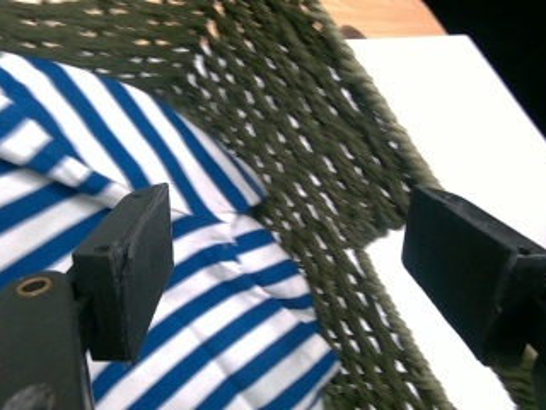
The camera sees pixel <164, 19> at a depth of 19.1cm.
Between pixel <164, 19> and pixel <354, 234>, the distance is 14.7cm.
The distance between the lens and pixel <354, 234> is 16.5cm.
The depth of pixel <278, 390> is 16.4cm.
